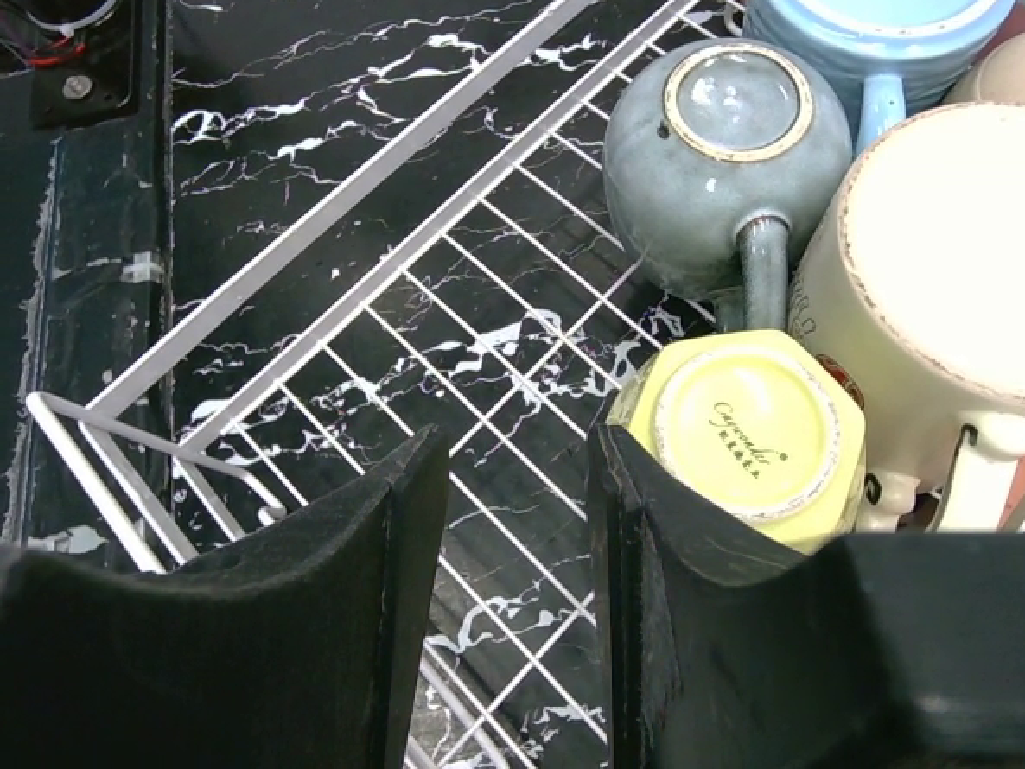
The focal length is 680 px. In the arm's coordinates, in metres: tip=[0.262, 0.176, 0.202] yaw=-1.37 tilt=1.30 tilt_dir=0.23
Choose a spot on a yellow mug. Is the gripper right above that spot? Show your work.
Yellow mug: pixel (738, 413)
Spot straight below the gripper: (562, 556)
Offset right in the picture ≈ 0.055 m
Offset up in the picture ≈ 0.013 m
Picture right, in the arm's axes = (cos(yaw), sin(yaw)) = (cos(-1.37), sin(-1.37)) = (0.199, -0.980)
Picture up, in the arm's axes = (-sin(yaw), cos(yaw)) = (0.980, 0.199)
Move = offset right · picture right + offset up · picture up = 0.055 · (0.199, -0.980) + 0.013 · (0.980, 0.199) = (0.024, -0.051) m
Goal = tip + move = (0.262, 0.176) + (0.024, -0.051) = (0.286, 0.125) m
Distance to move = √(0.024² + (-0.051)²) = 0.056 m
Lined up (within 0.02 m)? 0.056 ≥ 0.02, so no
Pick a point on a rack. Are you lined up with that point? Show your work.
Rack: pixel (524, 241)
Spot straight below the gripper: (562, 556)
Offset right in the picture ≈ -0.018 m
Offset up in the picture ≈ 0.171 m
Picture right, in the arm's axes = (cos(yaw), sin(yaw)) = (cos(-1.37), sin(-1.37)) = (0.199, -0.980)
Picture up, in the arm's axes = (-sin(yaw), cos(yaw)) = (0.980, 0.199)
Move = offset right · picture right + offset up · picture up = -0.018 · (0.199, -0.980) + 0.171 · (0.980, 0.199) = (0.164, 0.052) m
Goal = tip + move = (0.262, 0.176) + (0.164, 0.052) = (0.426, 0.228) m
Distance to move = √(0.164² + 0.052²) = 0.172 m
Lined up (within 0.02 m)? 0.172 ≥ 0.02, so no
